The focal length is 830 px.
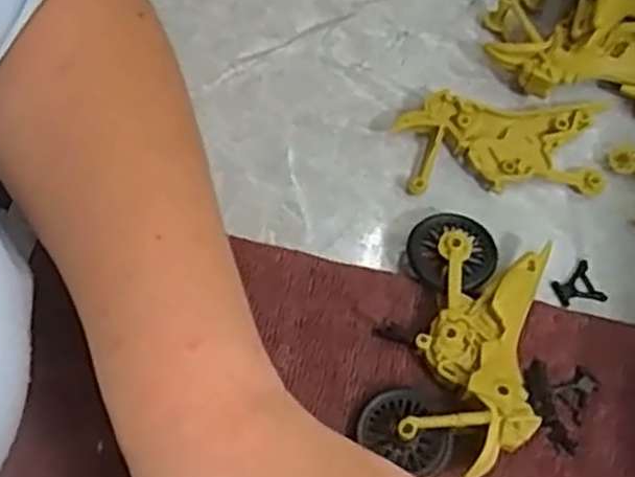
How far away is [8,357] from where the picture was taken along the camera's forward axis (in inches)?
10.72

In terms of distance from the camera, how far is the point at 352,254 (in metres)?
0.372

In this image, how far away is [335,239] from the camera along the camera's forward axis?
1.229 feet

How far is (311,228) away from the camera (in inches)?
14.83

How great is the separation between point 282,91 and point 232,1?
2.28 inches

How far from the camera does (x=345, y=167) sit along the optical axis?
397mm

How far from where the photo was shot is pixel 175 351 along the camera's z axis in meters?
0.253

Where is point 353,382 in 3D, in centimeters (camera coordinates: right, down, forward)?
(1.4, 6.0, 34.4)

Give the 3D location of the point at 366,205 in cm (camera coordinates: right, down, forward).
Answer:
(2.2, -1.5, 38.7)

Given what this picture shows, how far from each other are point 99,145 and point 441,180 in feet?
0.577

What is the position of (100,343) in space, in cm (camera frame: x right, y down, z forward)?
(-7.1, 3.4, 26.5)

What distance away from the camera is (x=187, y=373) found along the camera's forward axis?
0.249 m

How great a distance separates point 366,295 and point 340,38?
0.144 metres

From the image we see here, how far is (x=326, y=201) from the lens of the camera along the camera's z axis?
386mm

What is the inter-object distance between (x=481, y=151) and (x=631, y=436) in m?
0.143

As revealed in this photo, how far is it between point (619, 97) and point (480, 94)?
0.068 meters

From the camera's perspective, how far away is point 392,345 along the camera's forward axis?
350 mm
